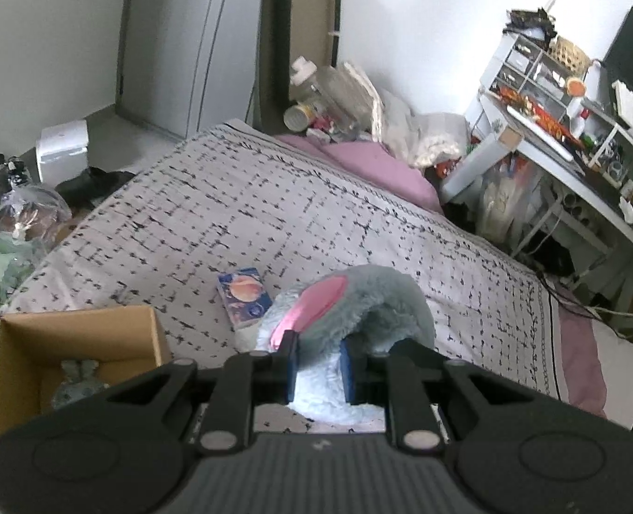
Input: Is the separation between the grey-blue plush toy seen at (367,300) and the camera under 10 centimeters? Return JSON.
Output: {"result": false}
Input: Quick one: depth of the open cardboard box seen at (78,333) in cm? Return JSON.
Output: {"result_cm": 25.0}
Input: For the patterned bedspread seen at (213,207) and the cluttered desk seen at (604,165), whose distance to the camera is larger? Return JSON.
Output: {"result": "cluttered desk"}
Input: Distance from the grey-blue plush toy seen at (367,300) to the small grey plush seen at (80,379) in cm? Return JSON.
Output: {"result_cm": 29.8}
